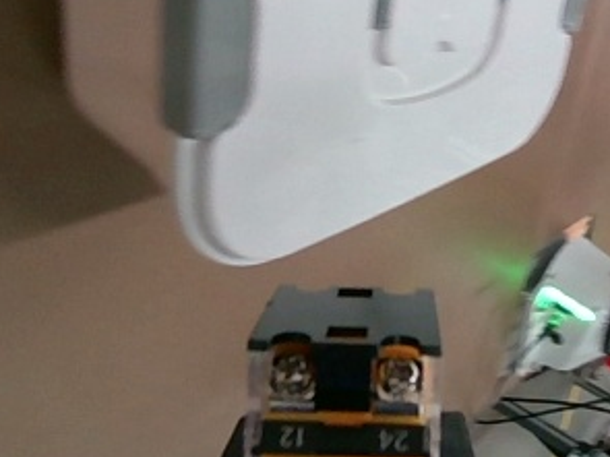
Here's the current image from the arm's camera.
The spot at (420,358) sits 4.9 inches from the camera.
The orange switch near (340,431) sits 4.8 inches from the camera.
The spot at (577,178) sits 41.3 inches from the camera.
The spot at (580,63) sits 35.6 inches from the camera.
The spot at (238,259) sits 15.1 inches from the camera.
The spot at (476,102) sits 18.7 inches from the camera.
